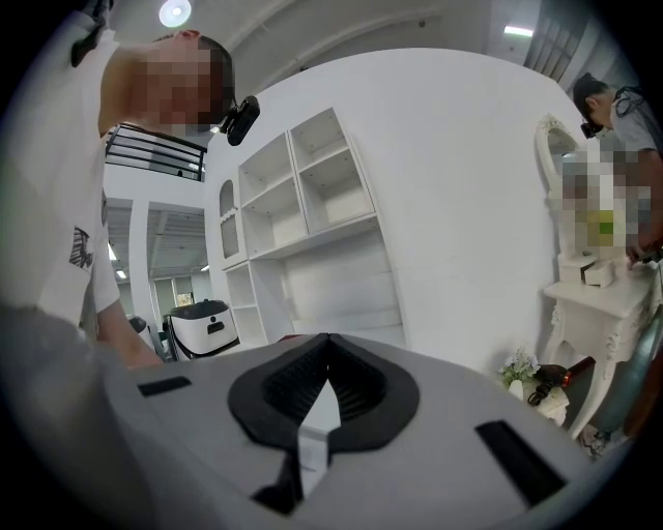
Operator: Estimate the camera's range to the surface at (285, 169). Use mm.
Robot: 978 mm
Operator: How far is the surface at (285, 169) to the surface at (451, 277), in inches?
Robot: 46.7 in
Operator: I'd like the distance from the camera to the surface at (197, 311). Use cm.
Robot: 101.2 cm
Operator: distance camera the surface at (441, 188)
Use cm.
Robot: 60.1 cm
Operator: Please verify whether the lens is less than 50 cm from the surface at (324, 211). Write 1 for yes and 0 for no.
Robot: 0
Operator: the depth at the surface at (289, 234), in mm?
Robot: 979 mm
